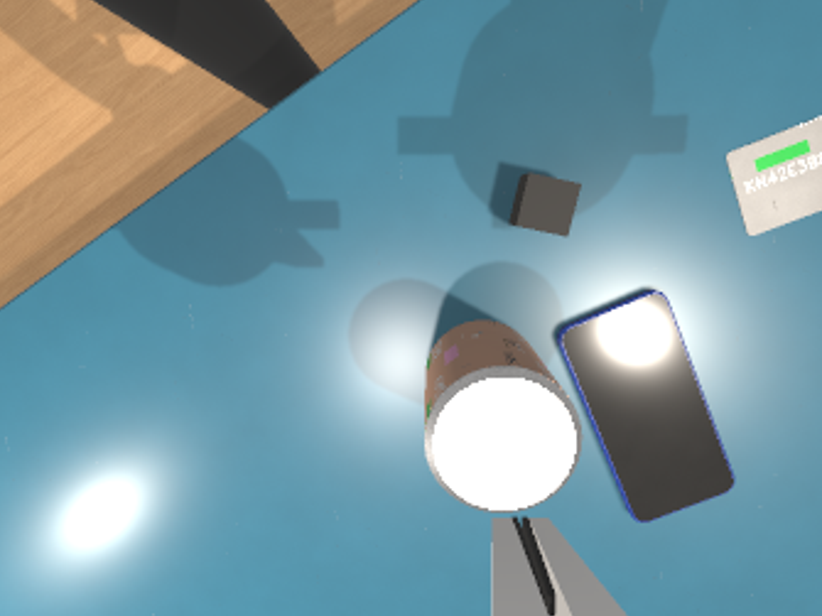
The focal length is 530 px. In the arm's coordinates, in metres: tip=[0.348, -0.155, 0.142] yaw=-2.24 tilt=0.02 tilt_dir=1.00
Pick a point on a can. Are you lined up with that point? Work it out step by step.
Can: pixel (496, 420)
Going straight down, the gripper lands at: (484, 401)
Gap right in the image ≈ 0.006 m
Gap up in the image ≈ -0.009 m
Image right, in the arm's axes = (cos(yaw), sin(yaw)) = (cos(-2.24), sin(-2.24)) = (-0.620, -0.784)
Image up, in the arm's axes = (-sin(yaw), cos(yaw)) = (0.784, -0.620)
Move = gap right · image right + gap up · image up = 0.006 · (-0.620, -0.784) + (-0.009) · (0.784, -0.620) = (-0.011, 0.001) m
Target = tip + move = (0.348, -0.155) + (-0.011, 0.001) = (0.337, -0.154) m
Distance to move = √((-0.011)² + 0.001²) = 0.011 m
Lined up (within 0.02 m)? 0.011 < 0.02, so yes
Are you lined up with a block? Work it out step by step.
Block: pixel (545, 204)
Going straight down, the gripper lands at: (484, 401)
Gap right in the image ≈ 0.042 m
Gap up in the image ≈ 0.088 m
Image right, in the arm's axes = (cos(yaw), sin(yaw)) = (cos(-2.24), sin(-2.24)) = (-0.620, -0.784)
Image up, in the arm's axes = (-sin(yaw), cos(yaw)) = (0.784, -0.620)
Move = gap right · image right + gap up · image up = 0.042 · (-0.620, -0.784) + 0.088 · (0.784, -0.620) = (0.043, -0.087) m
Target = tip + move = (0.348, -0.155) + (0.043, -0.087) = (0.391, -0.242) m
Distance to move = √(0.043² + (-0.087)²) = 0.097 m
Lined up (within 0.02 m)? 0.097 ≥ 0.02, so no
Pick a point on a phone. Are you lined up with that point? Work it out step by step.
Phone: pixel (646, 406)
Going straight down, the gripper lands at: (484, 401)
Gap right in the image ≈ 0.116 m
Gap up in the image ≈ -0.041 m
Image right, in the arm's axes = (cos(yaw), sin(yaw)) = (cos(-2.24), sin(-2.24)) = (-0.620, -0.784)
Image up, in the arm's axes = (-sin(yaw), cos(yaw)) = (0.784, -0.620)
Move = gap right · image right + gap up · image up = 0.116 · (-0.620, -0.784) + (-0.041) · (0.784, -0.620) = (-0.104, -0.066) m
Target = tip + move = (0.348, -0.155) + (-0.104, -0.066) = (0.244, -0.221) m
Distance to move = √((-0.104)² + (-0.066)²) = 0.123 m
Lined up (within 0.02 m)? 0.123 ≥ 0.02, so no
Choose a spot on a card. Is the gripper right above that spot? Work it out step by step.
Card: pixel (808, 168)
Going straight down, the gripper lands at: (484, 401)
Gap right in the image ≈ 0.204 m
Gap up in the image ≈ 0.109 m
Image right, in the arm's axes = (cos(yaw), sin(yaw)) = (cos(-2.24), sin(-2.24)) = (-0.620, -0.784)
Image up, in the arm's axes = (-sin(yaw), cos(yaw)) = (0.784, -0.620)
Move = gap right · image right + gap up · image up = 0.204 · (-0.620, -0.784) + 0.109 · (0.784, -0.620) = (-0.041, -0.228) m
Target = tip + move = (0.348, -0.155) + (-0.041, -0.228) = (0.307, -0.383) m
Distance to move = √((-0.041)² + (-0.228)²) = 0.232 m
Lined up (within 0.02 m)? 0.232 ≥ 0.02, so no
